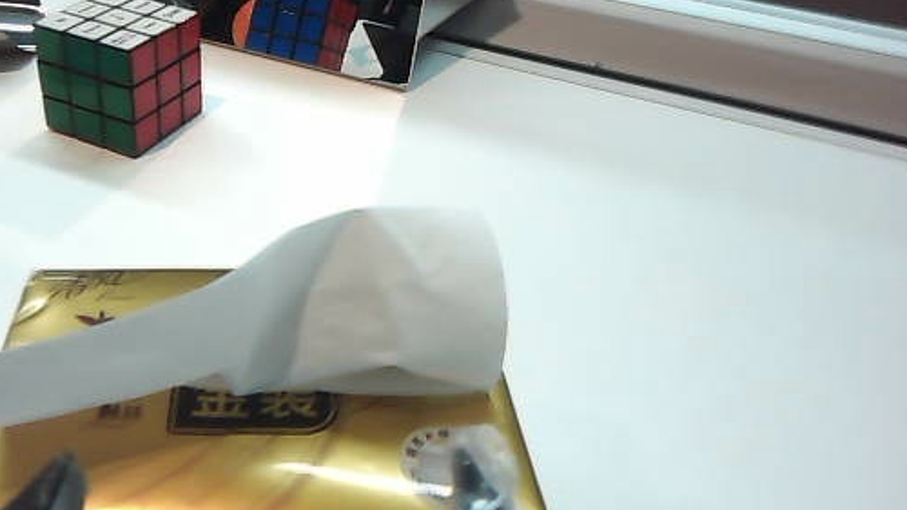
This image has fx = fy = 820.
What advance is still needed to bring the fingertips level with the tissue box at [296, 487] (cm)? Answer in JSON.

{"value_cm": 5.6}

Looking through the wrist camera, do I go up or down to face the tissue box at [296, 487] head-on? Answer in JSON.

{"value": "down"}

